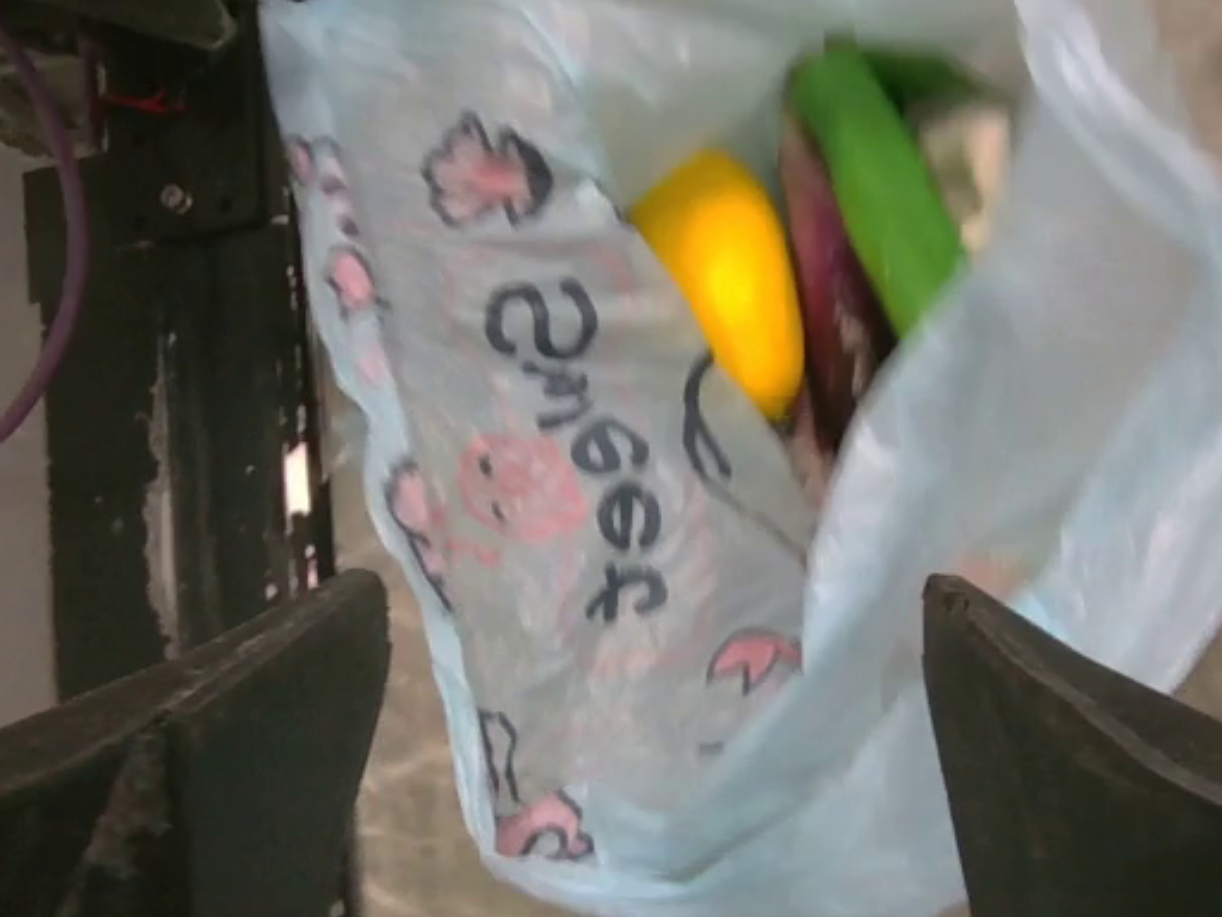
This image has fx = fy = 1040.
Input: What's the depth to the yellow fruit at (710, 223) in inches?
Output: 14.9
